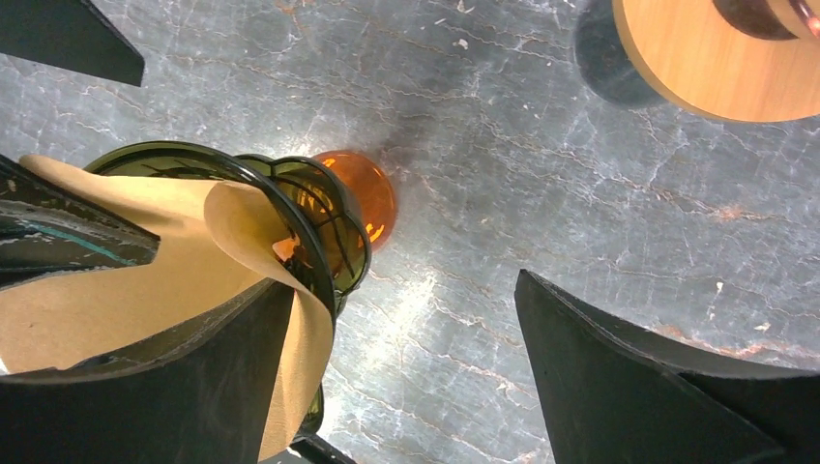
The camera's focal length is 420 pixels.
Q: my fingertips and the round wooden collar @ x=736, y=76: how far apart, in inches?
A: 6.0in
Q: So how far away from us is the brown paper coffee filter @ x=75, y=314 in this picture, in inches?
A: 5.4in
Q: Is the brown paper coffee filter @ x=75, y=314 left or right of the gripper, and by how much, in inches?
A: left by 4.3in
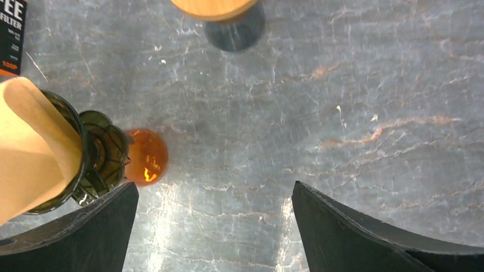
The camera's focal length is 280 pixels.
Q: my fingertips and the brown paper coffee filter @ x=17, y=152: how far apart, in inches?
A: 6.3in
